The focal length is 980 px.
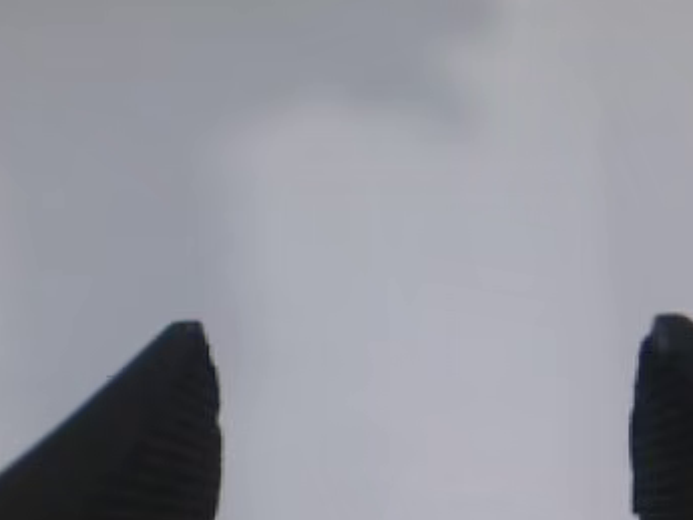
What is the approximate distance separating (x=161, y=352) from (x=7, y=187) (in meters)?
0.226

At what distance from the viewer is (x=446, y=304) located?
315mm

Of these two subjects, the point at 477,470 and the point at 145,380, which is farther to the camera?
the point at 477,470

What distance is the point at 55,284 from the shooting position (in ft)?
1.045

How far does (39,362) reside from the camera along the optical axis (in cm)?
32.1

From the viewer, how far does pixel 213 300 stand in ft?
1.041

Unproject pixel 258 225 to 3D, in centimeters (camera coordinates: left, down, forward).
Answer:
(2.8, -1.1, 31.5)

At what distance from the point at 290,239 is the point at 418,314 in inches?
1.85

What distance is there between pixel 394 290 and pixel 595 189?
0.236ft

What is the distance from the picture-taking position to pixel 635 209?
1.020 feet

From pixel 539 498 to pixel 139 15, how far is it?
19.8 centimetres

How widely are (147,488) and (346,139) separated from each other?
22.6cm

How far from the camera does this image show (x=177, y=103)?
312mm

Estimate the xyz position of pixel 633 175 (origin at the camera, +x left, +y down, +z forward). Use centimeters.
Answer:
(-9.2, -2.7, 31.0)

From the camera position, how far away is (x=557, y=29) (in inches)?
12.07

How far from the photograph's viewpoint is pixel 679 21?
30.5cm

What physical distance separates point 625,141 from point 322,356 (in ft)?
0.389

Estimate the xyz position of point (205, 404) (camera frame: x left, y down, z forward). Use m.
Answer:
(0.015, 0.015, 0.111)

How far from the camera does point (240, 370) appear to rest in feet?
1.047

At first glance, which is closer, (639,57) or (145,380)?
(145,380)
